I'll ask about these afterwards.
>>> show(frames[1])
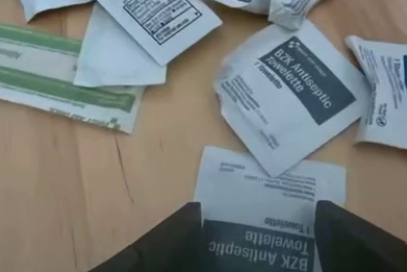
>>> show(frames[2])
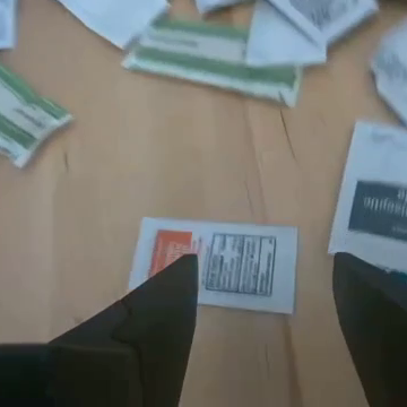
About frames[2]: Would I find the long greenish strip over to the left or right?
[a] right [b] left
[a] right
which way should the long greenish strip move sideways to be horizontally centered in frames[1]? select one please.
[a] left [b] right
[b] right
